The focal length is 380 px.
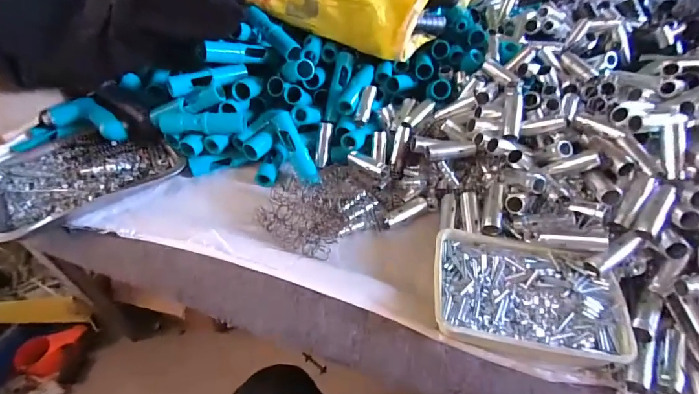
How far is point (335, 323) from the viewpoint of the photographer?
1.455 feet

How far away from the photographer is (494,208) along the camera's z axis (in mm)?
497

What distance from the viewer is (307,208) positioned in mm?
529

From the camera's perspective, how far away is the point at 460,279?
451mm

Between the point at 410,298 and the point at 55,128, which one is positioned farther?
the point at 55,128

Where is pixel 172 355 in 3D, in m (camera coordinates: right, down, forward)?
(-0.511, 0.457, 1.107)

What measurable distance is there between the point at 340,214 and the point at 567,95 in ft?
1.298

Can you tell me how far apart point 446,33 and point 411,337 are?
1.778ft

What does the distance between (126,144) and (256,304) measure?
0.362 m

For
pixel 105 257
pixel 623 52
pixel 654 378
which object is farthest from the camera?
pixel 623 52

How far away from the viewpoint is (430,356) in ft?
1.364

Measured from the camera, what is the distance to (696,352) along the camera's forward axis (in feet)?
1.360

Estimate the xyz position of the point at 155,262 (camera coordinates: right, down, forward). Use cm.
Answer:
(-24.6, 8.3, 48.5)

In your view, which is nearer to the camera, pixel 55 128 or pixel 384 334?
pixel 384 334

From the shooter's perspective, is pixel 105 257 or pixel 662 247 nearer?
pixel 662 247

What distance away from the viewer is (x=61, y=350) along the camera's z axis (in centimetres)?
98.0

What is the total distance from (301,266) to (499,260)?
0.241 m

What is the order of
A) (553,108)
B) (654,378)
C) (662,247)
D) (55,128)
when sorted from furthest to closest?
1. (55,128)
2. (553,108)
3. (662,247)
4. (654,378)

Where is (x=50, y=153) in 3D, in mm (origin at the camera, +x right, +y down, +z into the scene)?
(-464, -68, 594)

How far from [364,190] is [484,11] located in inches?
20.87

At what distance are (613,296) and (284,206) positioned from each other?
1.350 ft

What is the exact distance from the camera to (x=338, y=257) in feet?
1.613

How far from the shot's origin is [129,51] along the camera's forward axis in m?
0.549
